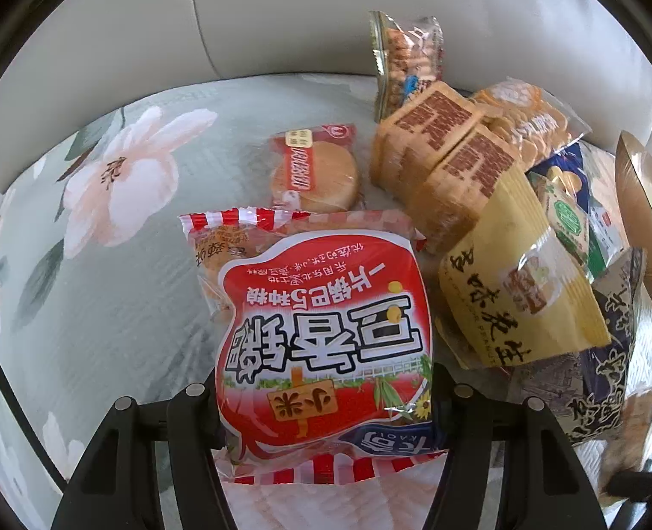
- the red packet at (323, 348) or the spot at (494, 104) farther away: spot at (494, 104)
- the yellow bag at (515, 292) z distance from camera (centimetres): 7.0
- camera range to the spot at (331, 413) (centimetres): 6.8
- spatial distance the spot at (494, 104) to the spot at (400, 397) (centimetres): 19.4
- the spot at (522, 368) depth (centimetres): 11.1
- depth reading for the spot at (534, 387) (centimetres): 10.5
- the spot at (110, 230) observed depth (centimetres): 15.8
